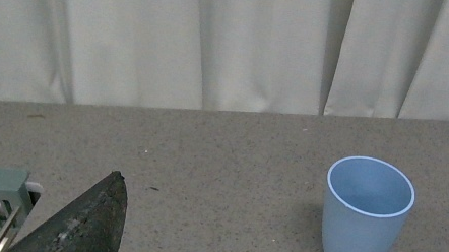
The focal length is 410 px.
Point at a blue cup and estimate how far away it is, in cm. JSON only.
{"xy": [369, 193], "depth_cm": 41.6}
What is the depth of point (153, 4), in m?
0.570
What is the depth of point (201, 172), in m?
0.528
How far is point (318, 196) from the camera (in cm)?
50.3
